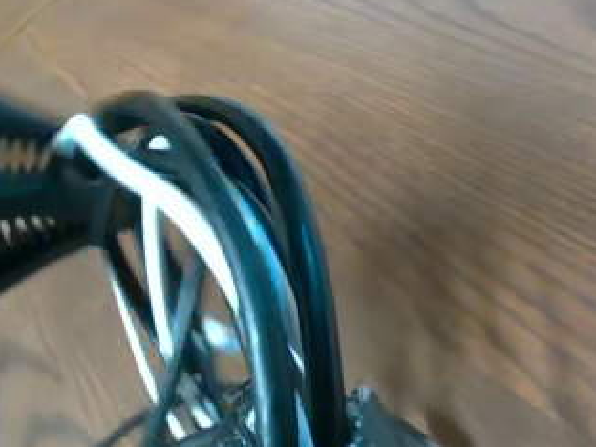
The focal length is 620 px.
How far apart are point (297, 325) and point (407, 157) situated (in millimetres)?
337

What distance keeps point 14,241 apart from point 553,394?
0.25m

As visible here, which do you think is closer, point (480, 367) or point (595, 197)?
point (480, 367)

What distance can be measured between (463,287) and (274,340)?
28.0 centimetres

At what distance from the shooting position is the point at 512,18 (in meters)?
0.45

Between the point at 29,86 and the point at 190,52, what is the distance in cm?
25.2

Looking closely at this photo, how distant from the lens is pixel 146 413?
397 mm

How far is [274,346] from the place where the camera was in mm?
84

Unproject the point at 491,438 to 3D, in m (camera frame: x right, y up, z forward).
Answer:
(0.093, -0.103, 0.296)

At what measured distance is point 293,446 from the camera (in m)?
0.08

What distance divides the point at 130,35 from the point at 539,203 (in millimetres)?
520

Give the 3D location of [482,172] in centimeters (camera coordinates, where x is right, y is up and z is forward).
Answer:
(11.4, 3.1, 38.4)

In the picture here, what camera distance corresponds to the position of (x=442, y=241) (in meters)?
0.37

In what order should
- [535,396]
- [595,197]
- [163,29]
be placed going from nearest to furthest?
[535,396] < [595,197] < [163,29]

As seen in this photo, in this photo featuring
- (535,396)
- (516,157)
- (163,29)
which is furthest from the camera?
(163,29)

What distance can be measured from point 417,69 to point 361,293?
7.32 inches

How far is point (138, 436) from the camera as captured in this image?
389 mm

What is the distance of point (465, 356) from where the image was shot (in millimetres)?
325

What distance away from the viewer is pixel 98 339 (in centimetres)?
45.4

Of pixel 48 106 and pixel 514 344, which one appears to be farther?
pixel 48 106

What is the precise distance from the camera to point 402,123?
0.44m

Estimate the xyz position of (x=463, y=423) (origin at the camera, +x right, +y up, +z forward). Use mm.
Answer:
(82, -99, 306)

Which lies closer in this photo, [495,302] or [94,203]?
[94,203]
